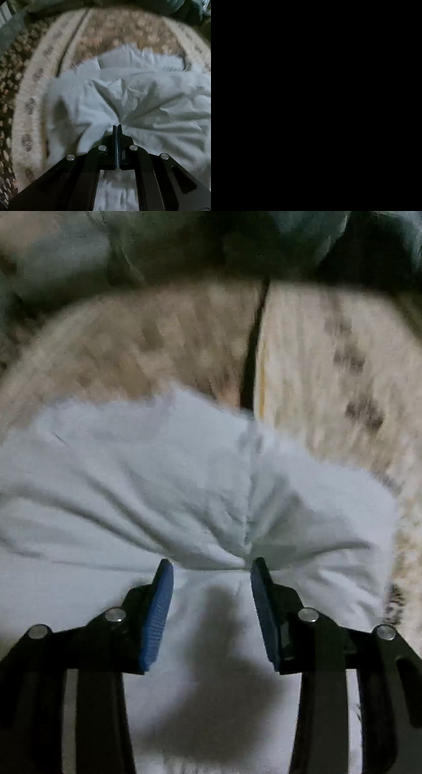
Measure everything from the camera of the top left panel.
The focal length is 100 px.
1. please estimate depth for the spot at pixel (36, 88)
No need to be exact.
25 centimetres
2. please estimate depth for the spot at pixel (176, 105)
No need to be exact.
13 centimetres
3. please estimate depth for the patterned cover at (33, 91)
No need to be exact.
25 centimetres
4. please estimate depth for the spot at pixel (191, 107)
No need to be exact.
12 centimetres
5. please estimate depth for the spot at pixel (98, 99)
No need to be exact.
17 centimetres
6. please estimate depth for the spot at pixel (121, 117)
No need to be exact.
15 centimetres
